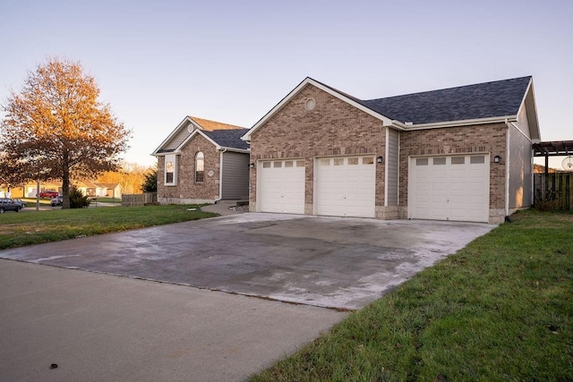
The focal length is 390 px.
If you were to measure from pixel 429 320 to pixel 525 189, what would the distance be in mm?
17191

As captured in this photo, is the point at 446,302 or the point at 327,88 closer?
the point at 446,302

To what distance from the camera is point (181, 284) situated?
6629mm

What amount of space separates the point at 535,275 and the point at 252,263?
5.03 metres

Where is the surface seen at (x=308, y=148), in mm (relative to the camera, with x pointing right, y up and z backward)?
(964, 1850, -17078)

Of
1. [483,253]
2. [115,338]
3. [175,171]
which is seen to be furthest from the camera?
[175,171]

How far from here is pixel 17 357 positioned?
12.2 ft

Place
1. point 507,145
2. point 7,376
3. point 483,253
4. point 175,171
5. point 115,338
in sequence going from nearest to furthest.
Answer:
point 7,376
point 115,338
point 483,253
point 507,145
point 175,171

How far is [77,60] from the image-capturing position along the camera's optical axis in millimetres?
31969

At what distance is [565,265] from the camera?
668 centimetres

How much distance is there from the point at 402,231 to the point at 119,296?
8.66 m

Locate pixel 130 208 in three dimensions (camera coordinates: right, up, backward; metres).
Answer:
(-9.26, -1.06, -23.03)

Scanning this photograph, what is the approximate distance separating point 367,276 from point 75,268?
5882mm

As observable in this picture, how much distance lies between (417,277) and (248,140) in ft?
46.5

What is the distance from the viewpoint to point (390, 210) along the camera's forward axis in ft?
50.3

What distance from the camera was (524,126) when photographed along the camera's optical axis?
18000mm

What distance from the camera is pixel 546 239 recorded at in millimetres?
9219

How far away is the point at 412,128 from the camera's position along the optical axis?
15484 millimetres

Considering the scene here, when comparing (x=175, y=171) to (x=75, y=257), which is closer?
(x=75, y=257)

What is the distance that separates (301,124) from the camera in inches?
683

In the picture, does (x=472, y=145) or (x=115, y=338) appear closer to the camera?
(x=115, y=338)

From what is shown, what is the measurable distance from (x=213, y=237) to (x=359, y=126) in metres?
7.77

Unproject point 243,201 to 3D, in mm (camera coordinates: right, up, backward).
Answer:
(-2658, -672, -24281)
